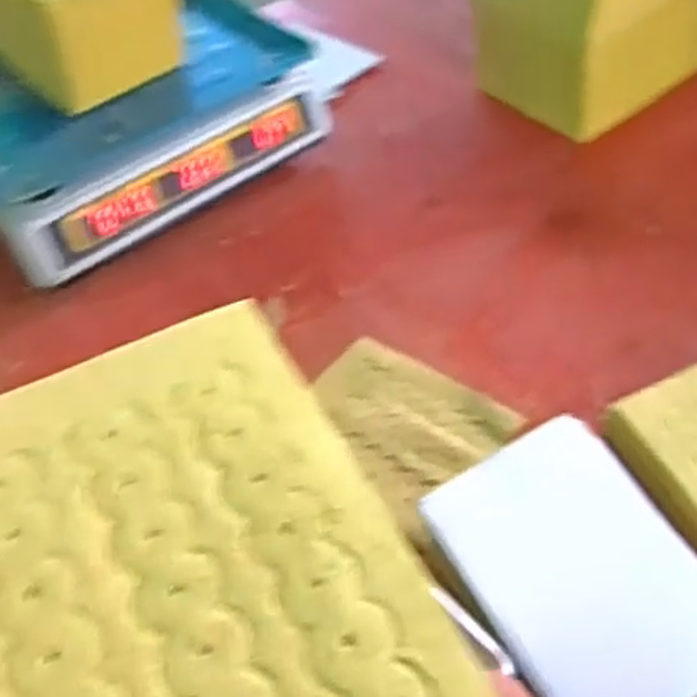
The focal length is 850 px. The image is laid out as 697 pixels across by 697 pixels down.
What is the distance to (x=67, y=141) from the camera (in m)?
0.75

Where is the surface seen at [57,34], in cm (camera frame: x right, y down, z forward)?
(-23.6, -25.7, 70.8)

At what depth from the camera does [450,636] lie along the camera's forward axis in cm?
22.0

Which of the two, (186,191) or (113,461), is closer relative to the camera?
(113,461)

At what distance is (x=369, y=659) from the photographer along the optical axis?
0.22m

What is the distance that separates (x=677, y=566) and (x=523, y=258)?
344mm

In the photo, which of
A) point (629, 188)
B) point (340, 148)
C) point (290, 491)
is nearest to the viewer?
point (290, 491)

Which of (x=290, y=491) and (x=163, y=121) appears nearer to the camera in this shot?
(x=290, y=491)

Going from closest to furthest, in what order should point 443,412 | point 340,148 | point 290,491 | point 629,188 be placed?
point 290,491 → point 443,412 → point 629,188 → point 340,148

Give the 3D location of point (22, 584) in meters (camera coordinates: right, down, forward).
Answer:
(-0.083, 0.060, 0.236)

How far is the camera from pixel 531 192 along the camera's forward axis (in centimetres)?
80.5

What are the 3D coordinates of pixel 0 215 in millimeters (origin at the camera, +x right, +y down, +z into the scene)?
(-280, -110, 725)

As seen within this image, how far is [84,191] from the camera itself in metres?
0.73

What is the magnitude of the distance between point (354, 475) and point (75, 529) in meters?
0.08

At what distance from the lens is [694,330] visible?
655 millimetres

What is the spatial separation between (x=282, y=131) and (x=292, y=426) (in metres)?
0.61

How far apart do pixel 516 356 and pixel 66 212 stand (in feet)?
1.26

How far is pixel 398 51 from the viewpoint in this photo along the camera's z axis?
3.253 feet

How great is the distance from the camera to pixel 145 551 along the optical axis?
24.2 centimetres

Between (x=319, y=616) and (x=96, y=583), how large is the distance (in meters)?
0.06

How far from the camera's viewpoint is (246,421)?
0.26 metres

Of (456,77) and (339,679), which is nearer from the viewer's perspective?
(339,679)

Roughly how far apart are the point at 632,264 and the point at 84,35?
0.50 meters
